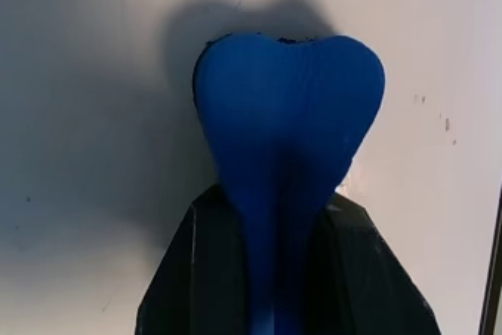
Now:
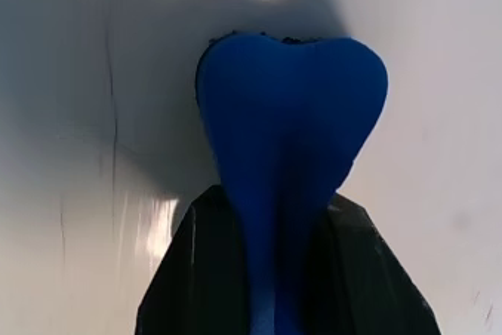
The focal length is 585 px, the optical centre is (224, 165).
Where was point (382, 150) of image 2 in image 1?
out of view
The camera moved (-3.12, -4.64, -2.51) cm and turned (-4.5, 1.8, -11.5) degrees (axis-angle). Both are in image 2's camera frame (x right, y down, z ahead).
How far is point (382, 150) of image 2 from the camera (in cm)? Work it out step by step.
Same point in image 1: out of view, so can't triangulate
Depth by eye ≈ 14.6 cm
